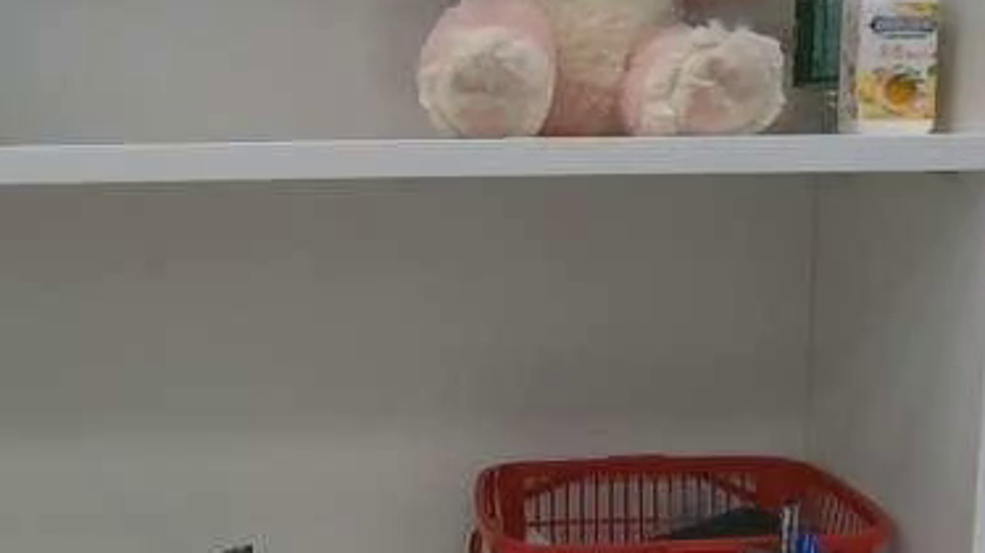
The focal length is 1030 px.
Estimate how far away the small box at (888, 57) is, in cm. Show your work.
True size ≈ 4.8 cm
Edges: (840, 55), (935, 59)
Size in pixels = √((935 - 840)² + (59 - 55)²) = 95 px
Depth = focal length · true size / size in pixels = 1030 · 4.8 / 95 = 52.0 cm
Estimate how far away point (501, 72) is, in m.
0.516
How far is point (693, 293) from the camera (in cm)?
76.7
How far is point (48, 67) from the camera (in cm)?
72.5
